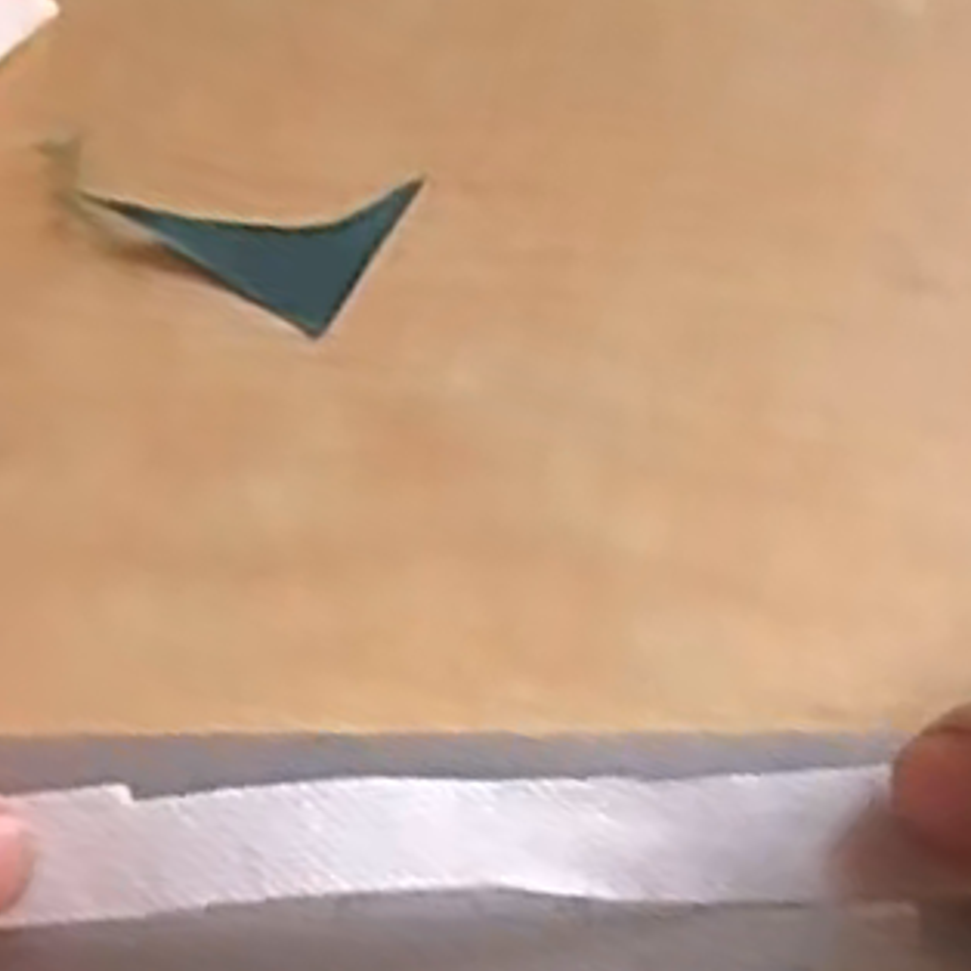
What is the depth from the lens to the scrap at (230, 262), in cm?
25.8
